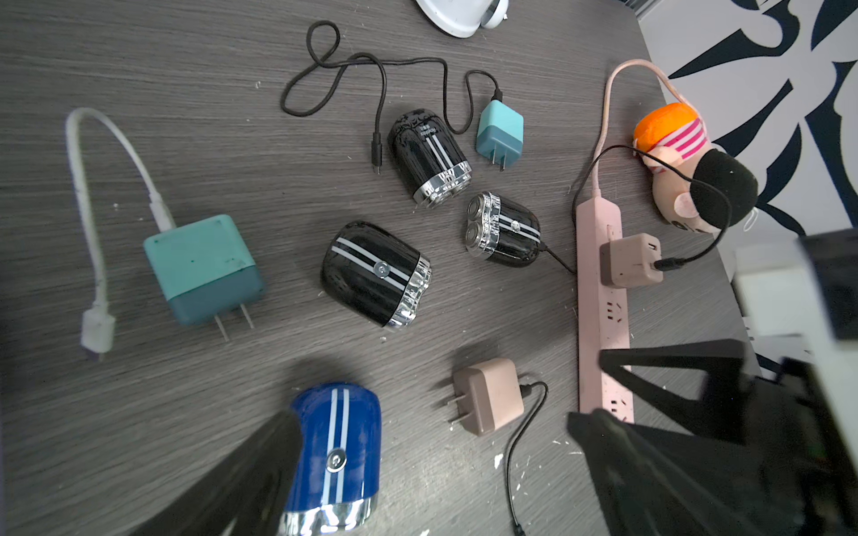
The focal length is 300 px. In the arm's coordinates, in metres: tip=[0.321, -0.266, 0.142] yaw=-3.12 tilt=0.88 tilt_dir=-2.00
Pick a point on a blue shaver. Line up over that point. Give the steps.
Blue shaver: pixel (337, 445)
Going straight down, the gripper lands at: (363, 395)
Gap right in the image: about -0.013 m
Gap up in the image: about -0.022 m
Image right, in the arm's axes = (cos(yaw), sin(yaw)) = (cos(-3.12), sin(-3.12)) = (-1.000, -0.022)
Image up, in the arm's axes = (-sin(yaw), cos(yaw)) = (0.022, -1.000)
Move = gap right * image right + gap up * image up = -0.013 * (-1.000, -0.022) + (-0.022) * (0.022, -1.000) = (0.013, 0.022) m
Target = tip + move = (0.321, -0.266) + (0.013, 0.022) = (0.334, -0.244) m
Distance to move = sqrt(0.013^2 + 0.022^2) = 0.026 m
Already lined up (within 0.02 m)? 0.026 >= 0.02, so no
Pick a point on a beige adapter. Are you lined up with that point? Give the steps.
Beige adapter: pixel (632, 260)
Going straight down, the gripper lands at: (363, 395)
Gap right in the image: about 0.234 m
Gap up in the image: about 0.098 m
Image right, in the arm's axes = (cos(yaw), sin(yaw)) = (cos(-3.12), sin(-3.12)) = (-1.000, -0.022)
Image up, in the arm's axes = (-sin(yaw), cos(yaw)) = (0.022, -1.000)
Move = gap right * image right + gap up * image up = 0.234 * (-1.000, -0.022) + 0.098 * (0.022, -1.000) = (-0.232, -0.103) m
Target = tip + move = (0.321, -0.266) + (-0.232, -0.103) = (0.089, -0.369) m
Distance to move = sqrt((-0.232)^2 + (-0.103)^2) = 0.254 m
Lined up (within 0.02 m)? 0.254 >= 0.02, so no
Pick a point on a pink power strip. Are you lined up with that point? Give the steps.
Pink power strip: pixel (598, 297)
Going straight down, the gripper lands at: (363, 395)
Gap right in the image: about 0.231 m
Gap up in the image: about 0.072 m
Image right, in the arm's axes = (cos(yaw), sin(yaw)) = (cos(-3.12), sin(-3.12)) = (-1.000, -0.022)
Image up, in the arm's axes = (-sin(yaw), cos(yaw)) = (0.022, -1.000)
Move = gap right * image right + gap up * image up = 0.231 * (-1.000, -0.022) + 0.072 * (0.022, -1.000) = (-0.229, -0.077) m
Target = tip + move = (0.321, -0.266) + (-0.229, -0.077) = (0.092, -0.343) m
Distance to move = sqrt((-0.229)^2 + (-0.077)^2) = 0.242 m
Lined up (within 0.02 m)? 0.242 >= 0.02, so no
